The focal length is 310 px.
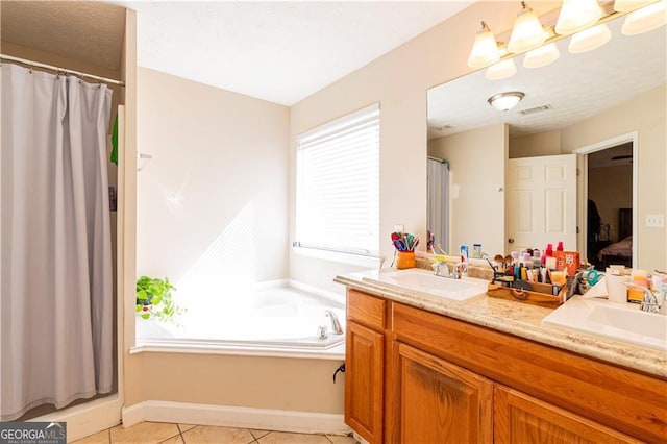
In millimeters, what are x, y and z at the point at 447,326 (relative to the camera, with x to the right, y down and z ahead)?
(429, 394, 1150)

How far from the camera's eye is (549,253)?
1.38 metres

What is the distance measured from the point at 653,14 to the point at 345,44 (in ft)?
4.87

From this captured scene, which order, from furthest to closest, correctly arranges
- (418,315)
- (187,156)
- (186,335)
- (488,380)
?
1. (187,156)
2. (186,335)
3. (418,315)
4. (488,380)

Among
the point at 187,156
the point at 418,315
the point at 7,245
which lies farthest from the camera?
the point at 187,156

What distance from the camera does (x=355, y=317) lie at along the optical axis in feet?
5.11

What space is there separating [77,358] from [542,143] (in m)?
2.70

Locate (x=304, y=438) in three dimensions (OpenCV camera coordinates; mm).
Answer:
(-156, 1178, 1666)

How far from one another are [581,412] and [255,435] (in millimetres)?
1544

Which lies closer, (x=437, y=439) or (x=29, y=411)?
(x=437, y=439)

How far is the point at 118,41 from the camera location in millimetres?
2012

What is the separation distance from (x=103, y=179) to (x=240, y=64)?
4.12 ft

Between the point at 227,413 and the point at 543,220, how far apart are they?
6.51ft

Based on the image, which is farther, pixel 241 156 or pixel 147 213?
pixel 241 156

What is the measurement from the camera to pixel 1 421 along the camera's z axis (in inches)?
59.7

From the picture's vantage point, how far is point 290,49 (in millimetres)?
2096

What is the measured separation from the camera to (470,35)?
1678mm

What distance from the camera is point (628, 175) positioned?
1.25m

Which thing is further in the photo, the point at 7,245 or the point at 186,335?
the point at 186,335

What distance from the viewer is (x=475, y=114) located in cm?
172

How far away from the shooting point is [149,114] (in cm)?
239

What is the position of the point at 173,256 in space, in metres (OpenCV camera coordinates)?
(-1.31, 0.29, 2.51)

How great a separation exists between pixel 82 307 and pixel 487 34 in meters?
2.56
